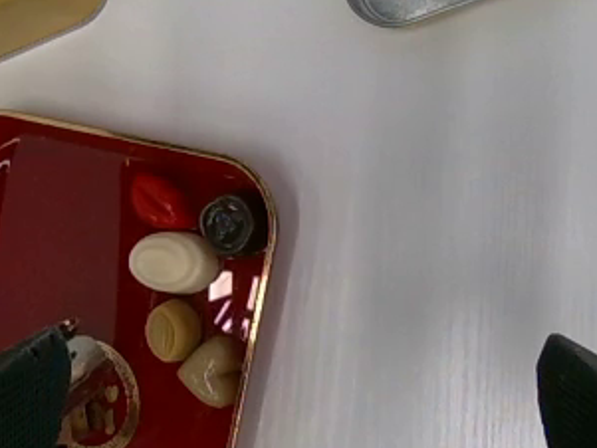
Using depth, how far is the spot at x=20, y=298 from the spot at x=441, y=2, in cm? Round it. 23 cm
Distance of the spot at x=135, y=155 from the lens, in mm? 340 mm
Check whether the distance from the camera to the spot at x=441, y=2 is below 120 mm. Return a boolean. false
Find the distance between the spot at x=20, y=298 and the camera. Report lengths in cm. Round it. 37 cm
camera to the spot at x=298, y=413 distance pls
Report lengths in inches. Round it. 12 in
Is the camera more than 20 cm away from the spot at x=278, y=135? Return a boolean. true
